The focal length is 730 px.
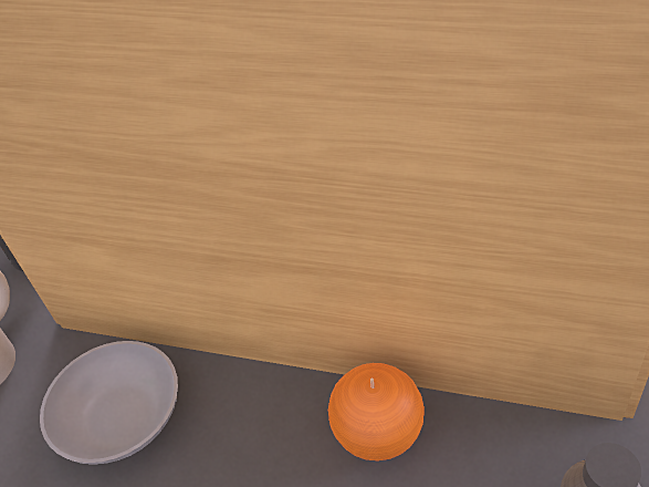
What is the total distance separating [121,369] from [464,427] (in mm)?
301

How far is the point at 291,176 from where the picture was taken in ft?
1.52

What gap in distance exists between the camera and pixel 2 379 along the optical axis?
2.166 feet

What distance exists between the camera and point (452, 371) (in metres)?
0.58

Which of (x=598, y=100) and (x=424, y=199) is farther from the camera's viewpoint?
(x=424, y=199)

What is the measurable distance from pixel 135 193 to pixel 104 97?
0.271 ft

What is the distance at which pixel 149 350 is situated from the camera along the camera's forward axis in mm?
632

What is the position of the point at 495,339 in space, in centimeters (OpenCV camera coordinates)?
(12.6, 7.0, 53.1)

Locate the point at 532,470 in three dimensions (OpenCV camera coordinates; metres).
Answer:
(0.157, 0.171, 0.545)

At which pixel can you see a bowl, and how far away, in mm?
(108, 402), 628 mm

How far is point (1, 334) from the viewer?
66.1 centimetres

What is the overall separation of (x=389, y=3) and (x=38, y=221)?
35.5 centimetres

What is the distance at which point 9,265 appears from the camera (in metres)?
0.77

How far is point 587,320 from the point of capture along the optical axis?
48.9 cm

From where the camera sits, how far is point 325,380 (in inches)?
24.47

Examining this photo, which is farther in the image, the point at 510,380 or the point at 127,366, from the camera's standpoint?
the point at 127,366

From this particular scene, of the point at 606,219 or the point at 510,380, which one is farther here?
the point at 510,380

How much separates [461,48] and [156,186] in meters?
0.24
